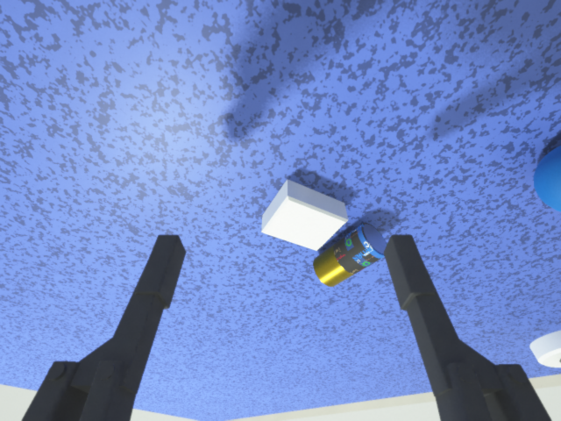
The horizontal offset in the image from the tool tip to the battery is 0.045 m right.
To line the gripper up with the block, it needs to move 0.012 m right.
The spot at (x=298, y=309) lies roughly 0.189 m from the fingertips.
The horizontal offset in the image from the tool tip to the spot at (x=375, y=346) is 0.124 m right.
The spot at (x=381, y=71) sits 0.089 m from the gripper's fingertips.
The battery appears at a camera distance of 0.187 m.
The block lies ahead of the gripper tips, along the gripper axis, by 0.037 m.
